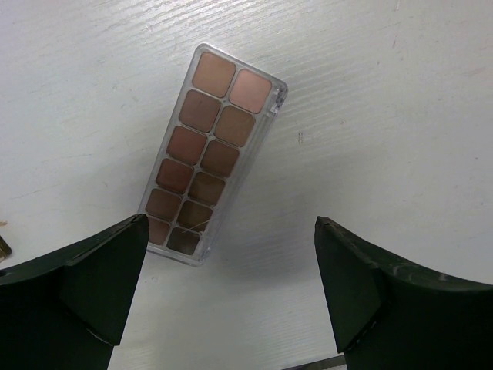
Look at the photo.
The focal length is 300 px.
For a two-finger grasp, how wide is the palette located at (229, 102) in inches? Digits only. 2.1
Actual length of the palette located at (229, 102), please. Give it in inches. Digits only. 5.2
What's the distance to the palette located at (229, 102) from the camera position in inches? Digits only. 6.5
